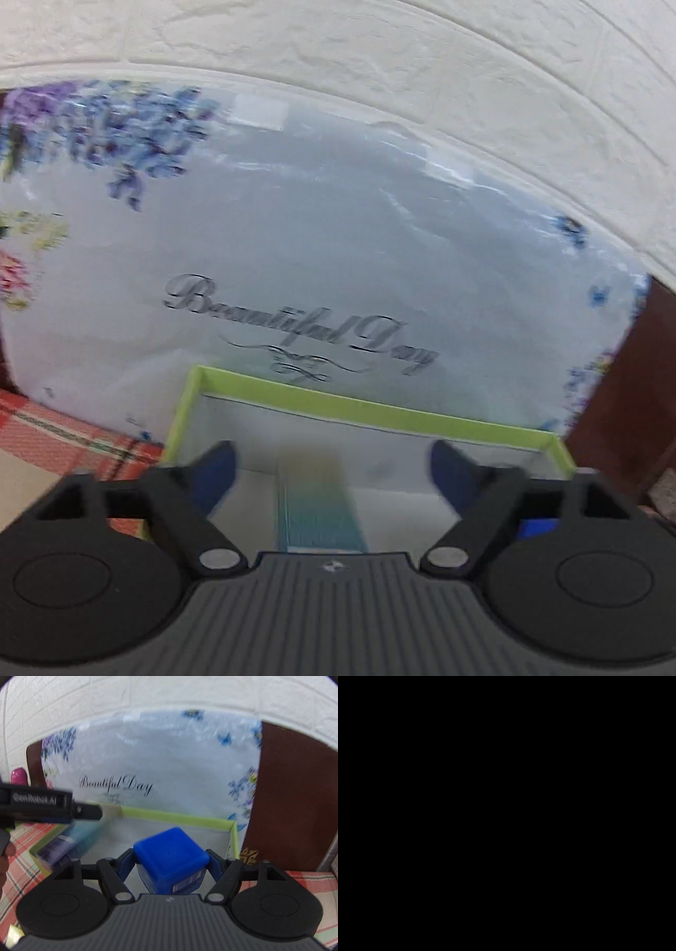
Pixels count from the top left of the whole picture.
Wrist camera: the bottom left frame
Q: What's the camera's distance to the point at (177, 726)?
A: 19 cm
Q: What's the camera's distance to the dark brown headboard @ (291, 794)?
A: 18 cm
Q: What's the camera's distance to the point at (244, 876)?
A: 8 cm
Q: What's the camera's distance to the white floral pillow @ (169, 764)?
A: 22 cm
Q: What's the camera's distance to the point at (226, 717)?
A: 17 cm
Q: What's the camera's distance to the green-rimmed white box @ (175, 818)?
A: 24 cm
